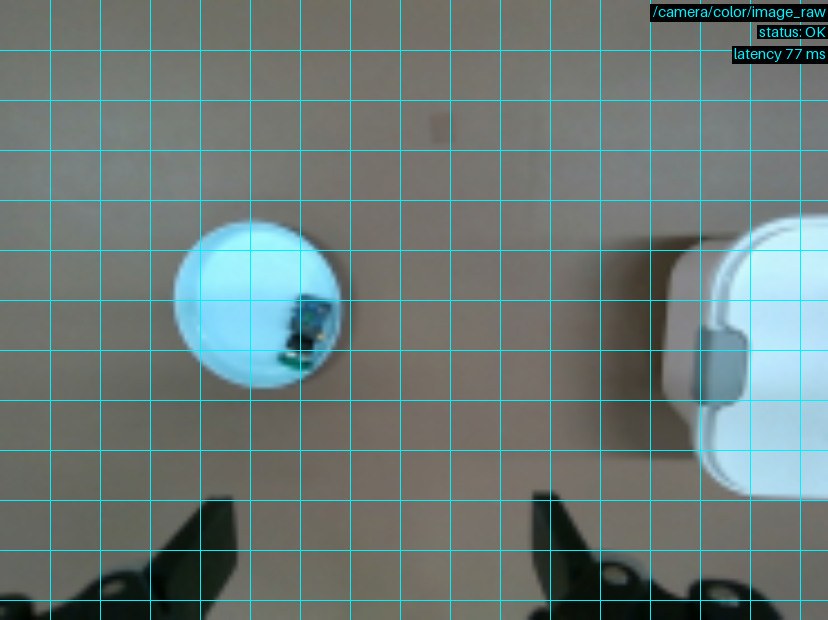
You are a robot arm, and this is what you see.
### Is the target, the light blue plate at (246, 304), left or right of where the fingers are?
left

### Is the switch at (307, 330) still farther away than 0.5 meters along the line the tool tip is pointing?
no

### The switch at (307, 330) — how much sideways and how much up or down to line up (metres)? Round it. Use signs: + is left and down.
0.11, -0.01

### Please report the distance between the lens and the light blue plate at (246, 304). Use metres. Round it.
0.56

